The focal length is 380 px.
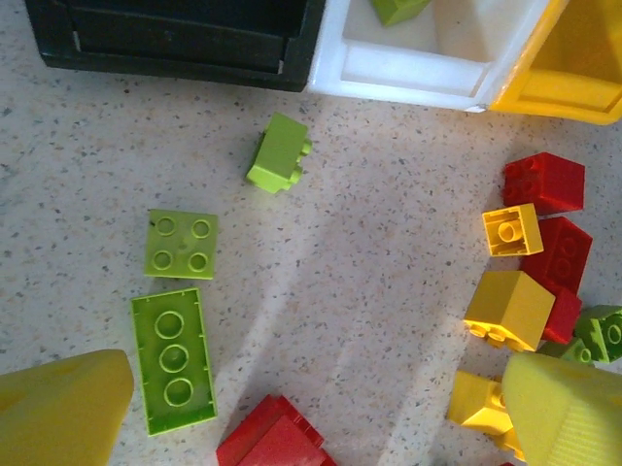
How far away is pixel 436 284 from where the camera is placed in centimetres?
24.6

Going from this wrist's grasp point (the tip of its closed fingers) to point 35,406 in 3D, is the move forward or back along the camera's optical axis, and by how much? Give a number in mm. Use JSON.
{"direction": "back", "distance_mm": 29}

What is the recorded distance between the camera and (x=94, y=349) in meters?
0.179

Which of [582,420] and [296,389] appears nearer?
[582,420]

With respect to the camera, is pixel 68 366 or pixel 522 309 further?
pixel 522 309

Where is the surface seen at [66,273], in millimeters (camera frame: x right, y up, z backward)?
(-117, -20, -179)

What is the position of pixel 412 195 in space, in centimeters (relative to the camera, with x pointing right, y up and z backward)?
(6.6, 2.4, -24.7)

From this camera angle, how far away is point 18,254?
0.569ft

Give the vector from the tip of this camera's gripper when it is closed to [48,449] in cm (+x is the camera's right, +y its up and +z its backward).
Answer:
(-4.8, -0.4, 2.6)

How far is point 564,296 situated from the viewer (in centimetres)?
24.0

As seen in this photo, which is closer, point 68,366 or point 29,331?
point 68,366

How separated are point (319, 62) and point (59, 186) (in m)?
0.141

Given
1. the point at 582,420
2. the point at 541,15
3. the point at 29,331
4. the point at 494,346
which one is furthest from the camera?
the point at 494,346

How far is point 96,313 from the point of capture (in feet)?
0.594

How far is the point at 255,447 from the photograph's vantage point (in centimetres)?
16.9

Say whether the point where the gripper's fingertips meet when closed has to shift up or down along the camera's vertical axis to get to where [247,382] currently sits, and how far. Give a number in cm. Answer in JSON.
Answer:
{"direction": "down", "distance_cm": 4.6}

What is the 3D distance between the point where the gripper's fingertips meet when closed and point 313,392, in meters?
0.131

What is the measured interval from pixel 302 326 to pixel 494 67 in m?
0.186

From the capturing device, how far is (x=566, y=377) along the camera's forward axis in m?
0.075

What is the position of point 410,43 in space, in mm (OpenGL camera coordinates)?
(68, 130, -257)

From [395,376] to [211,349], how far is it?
111 mm

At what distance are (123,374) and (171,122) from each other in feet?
0.488

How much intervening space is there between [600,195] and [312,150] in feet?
0.820

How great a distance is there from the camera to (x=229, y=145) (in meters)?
0.211

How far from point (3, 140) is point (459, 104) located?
0.801 feet

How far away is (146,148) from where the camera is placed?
0.646 feet

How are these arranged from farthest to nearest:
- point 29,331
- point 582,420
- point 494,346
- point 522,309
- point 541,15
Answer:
point 494,346
point 522,309
point 541,15
point 29,331
point 582,420
